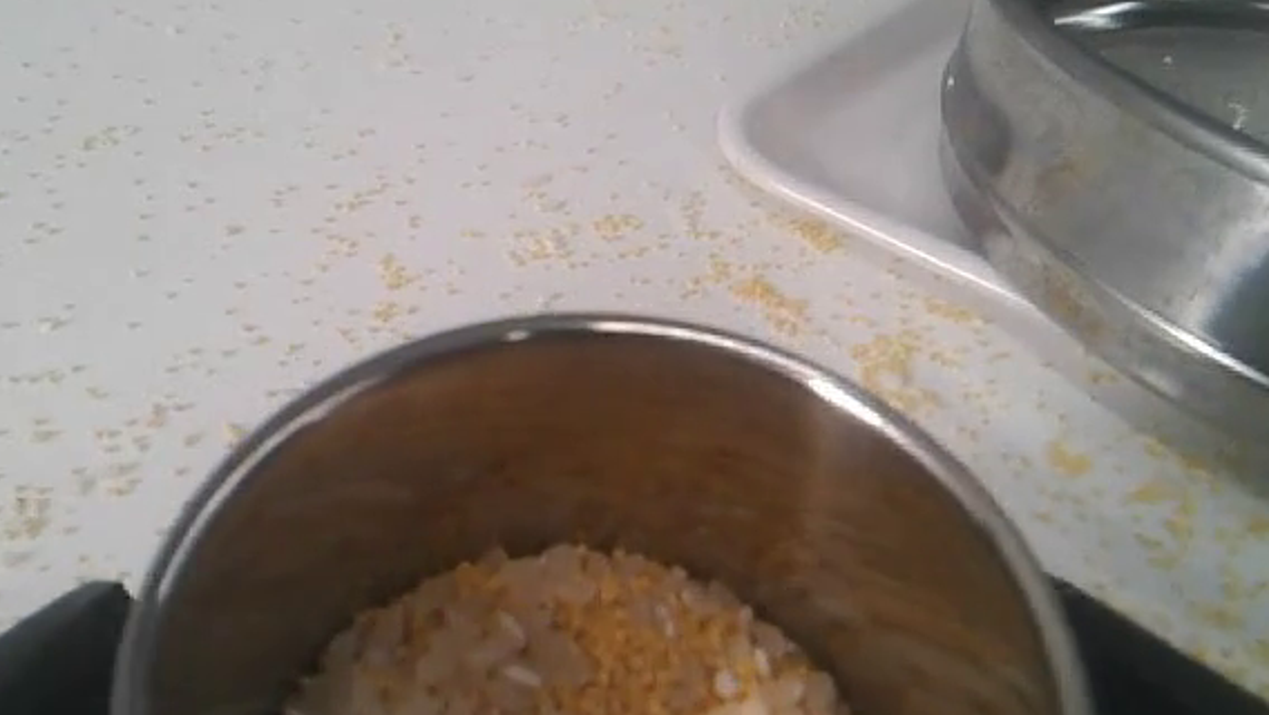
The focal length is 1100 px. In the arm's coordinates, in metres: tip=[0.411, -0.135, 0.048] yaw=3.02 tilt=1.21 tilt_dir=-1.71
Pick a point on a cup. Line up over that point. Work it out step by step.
Cup: at (599, 454)
Going straight down, the gripper lands at: (564, 685)
Gap right in the image ≈ 0.004 m
Gap up in the image ≈ 0.021 m
Image right, in the arm's axes = (cos(yaw), sin(yaw)) = (cos(3.02), sin(3.02)) = (-0.993, 0.121)
Image up, in the arm's axes = (-sin(yaw), cos(yaw)) = (-0.121, -0.993)
Move = gap right × image right + gap up × image up = 0.004 × (-0.993, 0.121) + 0.021 × (-0.121, -0.993) = (-0.007, -0.020) m
New position = tip + move = (0.411, -0.135) + (-0.007, -0.020) = (0.404, -0.155) m
Distance to move = √((-0.007)² + (-0.020)²) = 0.021 m
Already lined up (within 0.02 m)? 0.021 ≥ 0.02, so no
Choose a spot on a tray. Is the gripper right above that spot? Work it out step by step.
Tray: at (845, 124)
Going straight down, the gripper lands at: (564, 685)
Gap right in the image ≈ 0.072 m
Gap up in the image ≈ 0.174 m
Image right, in the arm's axes = (cos(yaw), sin(yaw)) = (cos(3.02), sin(3.02)) = (-0.993, 0.121)
Image up, in the arm's axes = (-sin(yaw), cos(yaw)) = (-0.121, -0.993)
Move = gap right × image right + gap up × image up = 0.072 × (-0.993, 0.121) + 0.174 × (-0.121, -0.993) = (-0.093, -0.164) m
New position = tip + move = (0.411, -0.135) + (-0.093, -0.164) = (0.318, -0.299) m
Distance to move = √((-0.093)² + (-0.164)²) = 0.189 m
Lined up (within 0.02 m)? 0.189 ≥ 0.02, so no
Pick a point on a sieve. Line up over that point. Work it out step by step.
Sieve: at (1136, 166)
Going straight down, the gripper lands at: (564, 685)
Gap right in the image ≈ 0.091 m
Gap up in the image ≈ 0.083 m
Image right, in the arm's axes = (cos(yaw), sin(yaw)) = (cos(3.02), sin(3.02)) = (-0.993, 0.121)
Image up, in the arm's axes = (-sin(yaw), cos(yaw)) = (-0.121, -0.993)
Move = gap right × image right + gap up × image up = 0.091 × (-0.993, 0.121) + 0.083 × (-0.121, -0.993) = (-0.100, -0.071) m
New position = tip + move = (0.411, -0.135) + (-0.100, -0.071) = (0.311, -0.206) m
Distance to move = √((-0.100)² + (-0.071)²) = 0.123 m
Already lined up (within 0.02 m)? 0.123 ≥ 0.02, so no
